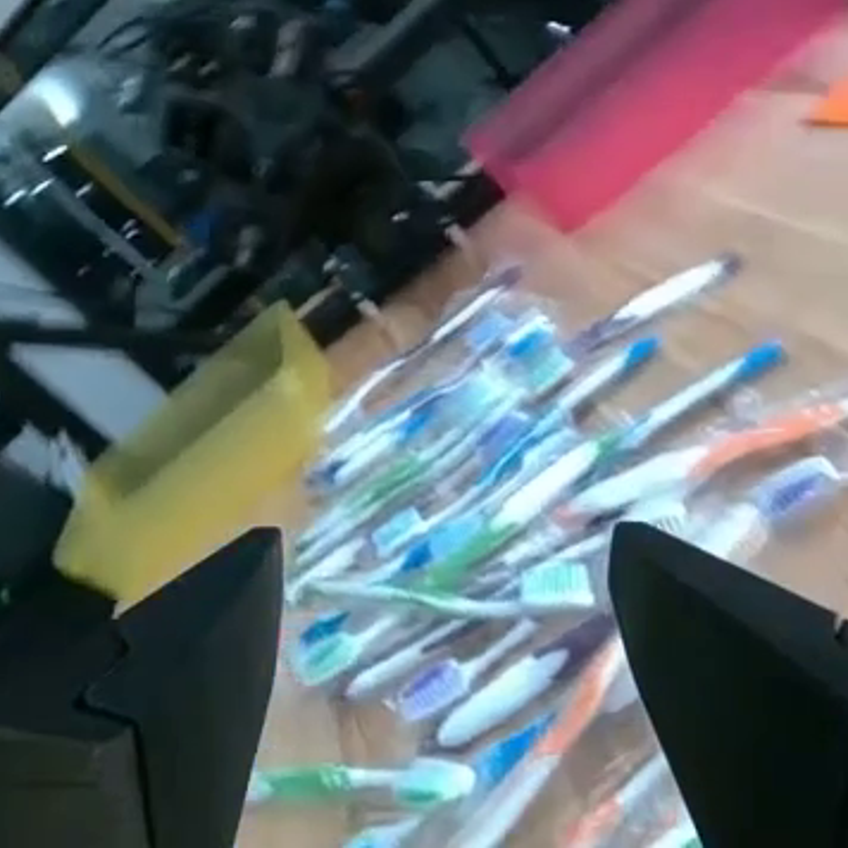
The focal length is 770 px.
Depth of the green toothbrush seen at column 437, row 780 from the viewer (centimeters)? Use a full sentence. -> The camera's distance to the green toothbrush seen at column 437, row 780 comes out to 28.8cm.
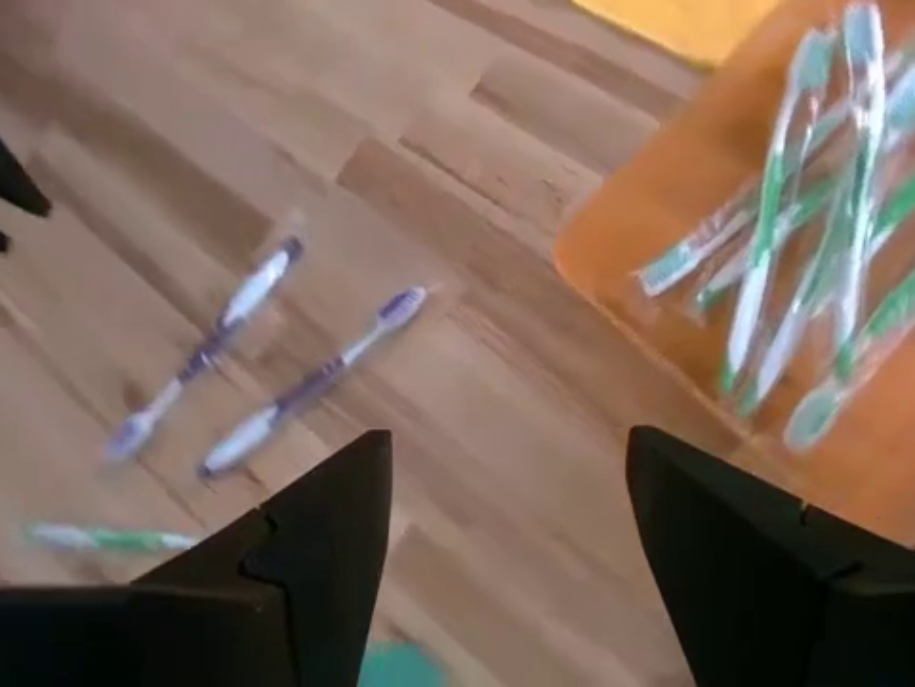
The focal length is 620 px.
Depth of the green-and-white toothbrush seen at column 904, row 304 from the viewer (centimeters)? Use a full sentence. -> The camera's distance to the green-and-white toothbrush seen at column 904, row 304 comes out to 29.4cm.
